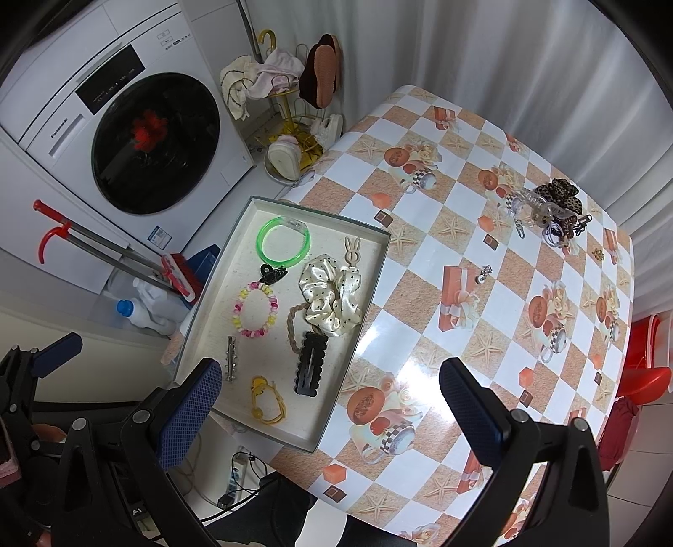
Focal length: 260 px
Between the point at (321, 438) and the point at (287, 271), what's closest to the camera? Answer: point at (321, 438)
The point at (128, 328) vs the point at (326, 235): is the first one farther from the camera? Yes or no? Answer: Yes.
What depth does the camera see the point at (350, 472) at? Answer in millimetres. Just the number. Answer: 274
